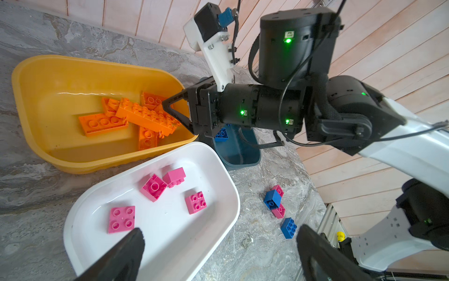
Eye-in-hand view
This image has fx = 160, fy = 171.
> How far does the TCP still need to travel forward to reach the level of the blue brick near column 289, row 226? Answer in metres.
0.238 m
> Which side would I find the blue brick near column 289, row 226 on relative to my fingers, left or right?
right
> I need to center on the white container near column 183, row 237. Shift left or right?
left
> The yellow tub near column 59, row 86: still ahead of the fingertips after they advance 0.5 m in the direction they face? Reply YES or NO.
NO
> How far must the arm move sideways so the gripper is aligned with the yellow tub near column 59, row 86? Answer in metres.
0.256 m to the left
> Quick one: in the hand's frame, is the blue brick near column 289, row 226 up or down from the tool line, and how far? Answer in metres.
0.310 m down
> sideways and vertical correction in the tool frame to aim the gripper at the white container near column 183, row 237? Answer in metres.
0.064 m to the left / 0.180 m down
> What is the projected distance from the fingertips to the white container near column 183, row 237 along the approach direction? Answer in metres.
0.123 m
